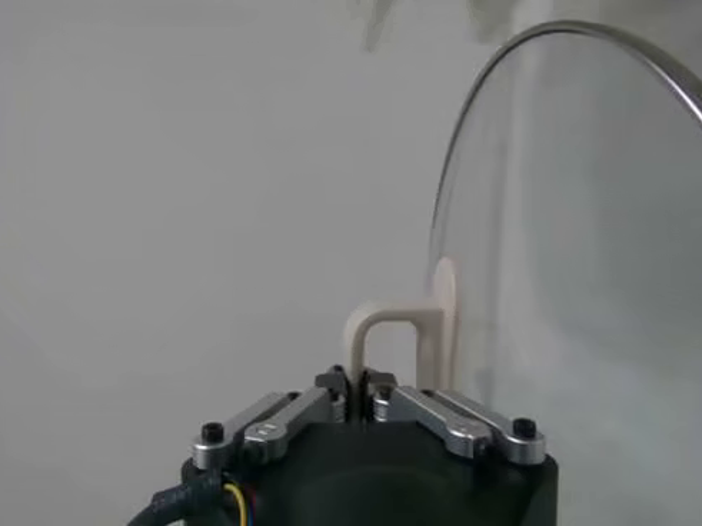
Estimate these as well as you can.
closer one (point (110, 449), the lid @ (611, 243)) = The lid @ (611, 243)
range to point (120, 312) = 53.5 centimeters
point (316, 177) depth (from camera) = 53.7 centimeters
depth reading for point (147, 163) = 51.9 centimeters
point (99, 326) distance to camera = 53.4 centimeters
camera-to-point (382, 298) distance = 56.0 centimeters
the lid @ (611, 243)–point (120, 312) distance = 49.8 centimeters
